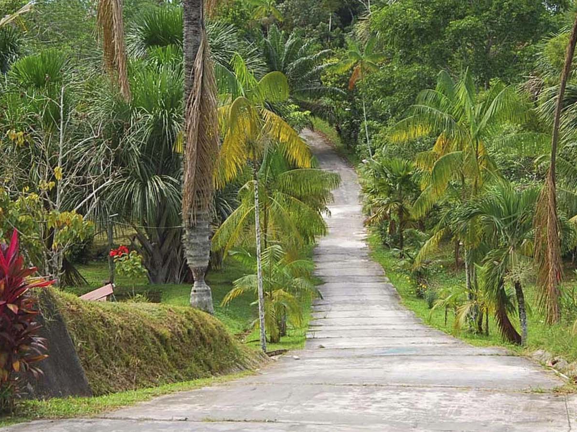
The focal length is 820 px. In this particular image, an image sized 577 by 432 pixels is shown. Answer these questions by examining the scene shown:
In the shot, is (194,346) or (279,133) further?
(279,133)

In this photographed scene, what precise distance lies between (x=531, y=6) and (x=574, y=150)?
14778mm

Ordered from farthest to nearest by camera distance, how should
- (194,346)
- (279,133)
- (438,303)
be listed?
(438,303) → (279,133) → (194,346)

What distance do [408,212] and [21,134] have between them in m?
23.2

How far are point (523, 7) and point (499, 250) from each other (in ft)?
71.3

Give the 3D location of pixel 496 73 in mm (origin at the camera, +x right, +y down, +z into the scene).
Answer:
(9745, -6703, 38295)

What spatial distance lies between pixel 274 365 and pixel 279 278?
20.4ft

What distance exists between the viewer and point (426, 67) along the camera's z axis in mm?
37426

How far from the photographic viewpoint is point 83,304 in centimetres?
970

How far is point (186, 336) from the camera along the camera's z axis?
1223cm

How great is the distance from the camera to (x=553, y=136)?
14984 mm

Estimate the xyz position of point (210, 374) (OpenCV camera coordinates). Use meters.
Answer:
(-1.21, 2.46, 12.69)

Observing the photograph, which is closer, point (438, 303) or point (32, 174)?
point (32, 174)

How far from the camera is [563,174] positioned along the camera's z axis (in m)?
24.5

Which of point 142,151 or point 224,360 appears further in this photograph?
point 142,151

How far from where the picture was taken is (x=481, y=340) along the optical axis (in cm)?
2154

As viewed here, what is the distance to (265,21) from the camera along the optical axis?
65503 millimetres

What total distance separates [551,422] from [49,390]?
4763 millimetres

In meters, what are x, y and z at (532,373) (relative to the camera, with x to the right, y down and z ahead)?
(3.72, 2.40, 12.46)

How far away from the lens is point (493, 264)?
61.6ft

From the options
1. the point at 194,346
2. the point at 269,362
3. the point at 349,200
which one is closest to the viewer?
the point at 194,346

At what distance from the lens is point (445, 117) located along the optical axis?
73.4ft

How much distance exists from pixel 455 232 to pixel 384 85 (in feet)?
65.4
